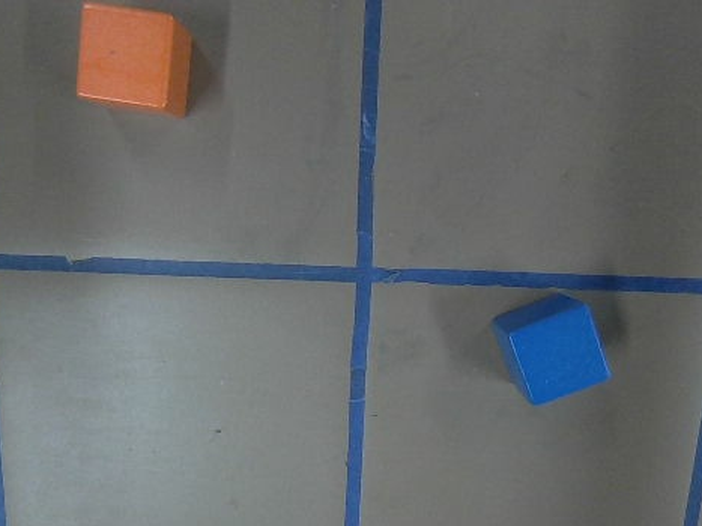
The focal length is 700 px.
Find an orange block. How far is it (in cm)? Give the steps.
Position in the image: (133, 57)
Edges: (79, 51), (192, 67)
Size in the image = sqrt((192 - 79)^2 + (67 - 51)^2) = 114 px
Physical size: about 6.3 cm
Depth = focal length * physical size / size in the image = 700 * 6.3 / 114 = 38.7 cm
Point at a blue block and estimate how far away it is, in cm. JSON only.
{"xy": [549, 349], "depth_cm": 40.9}
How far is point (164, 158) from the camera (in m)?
0.433
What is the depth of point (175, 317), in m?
0.455
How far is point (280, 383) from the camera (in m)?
0.465
